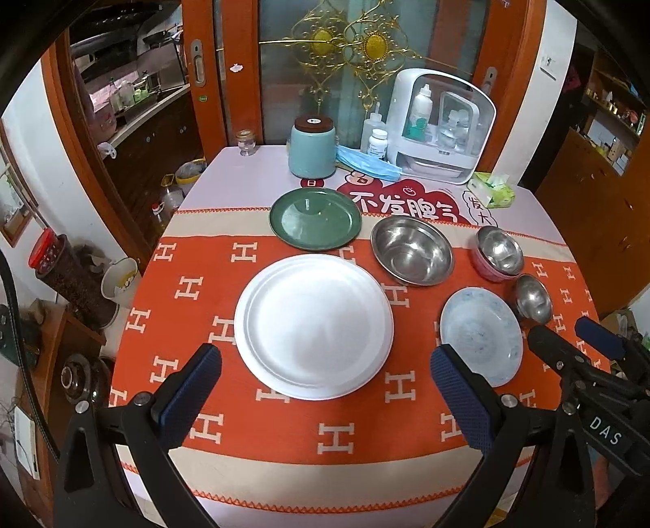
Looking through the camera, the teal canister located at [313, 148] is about 0.504 m away.
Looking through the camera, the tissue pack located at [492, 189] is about 0.542 m away.
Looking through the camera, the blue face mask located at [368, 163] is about 0.577 m away.
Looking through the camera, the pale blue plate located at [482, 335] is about 0.361 m away.
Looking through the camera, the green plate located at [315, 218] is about 0.491 m away.
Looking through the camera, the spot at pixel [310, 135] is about 0.477 m away.
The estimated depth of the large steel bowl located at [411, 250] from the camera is 0.456 m.
